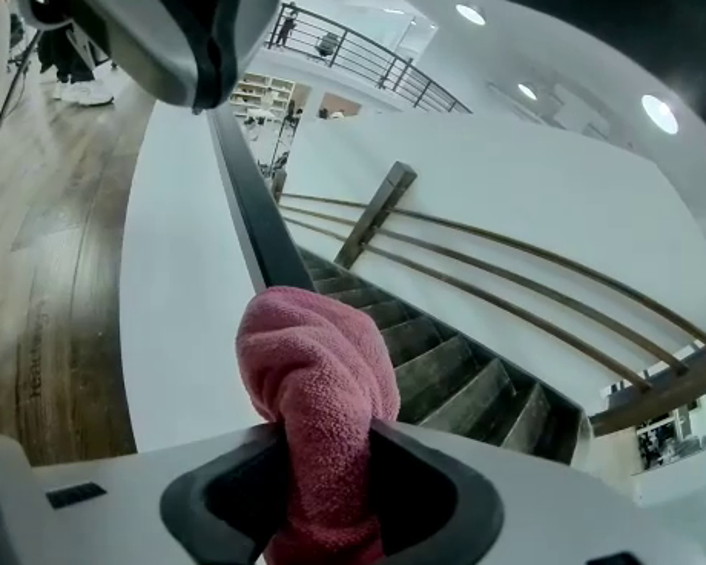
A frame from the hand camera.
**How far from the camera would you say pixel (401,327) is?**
1461 mm

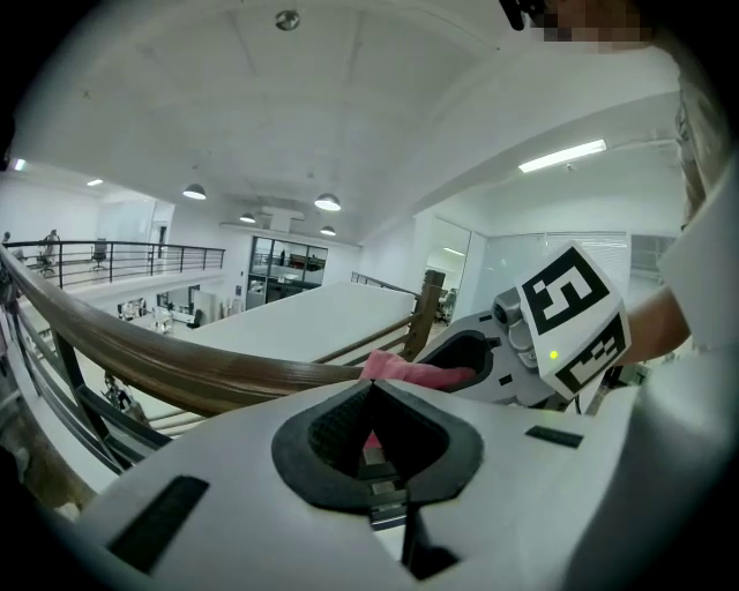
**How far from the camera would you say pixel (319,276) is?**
8002 mm

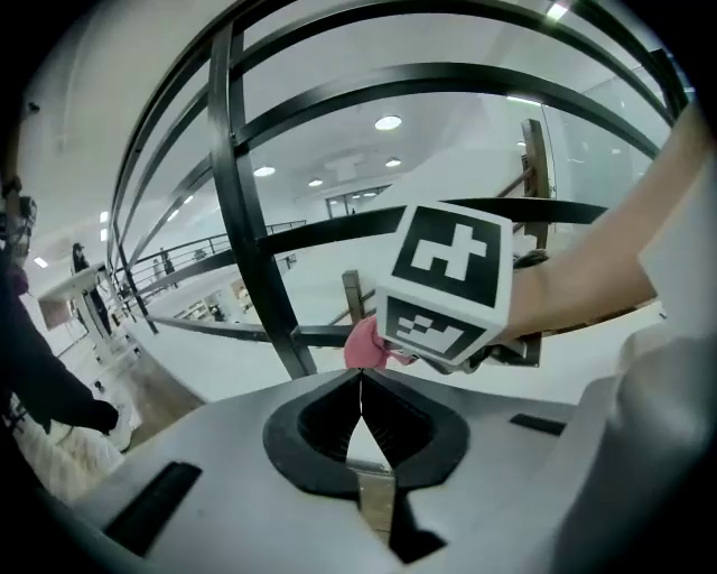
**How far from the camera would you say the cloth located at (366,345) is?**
236 mm

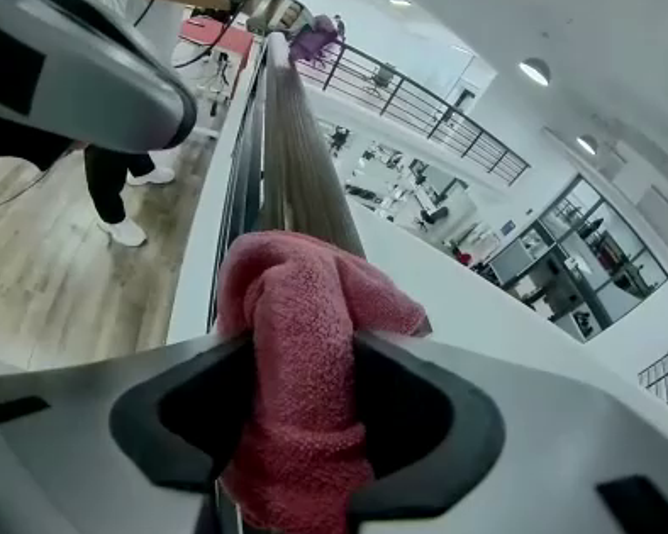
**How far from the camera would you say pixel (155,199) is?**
1310 mm

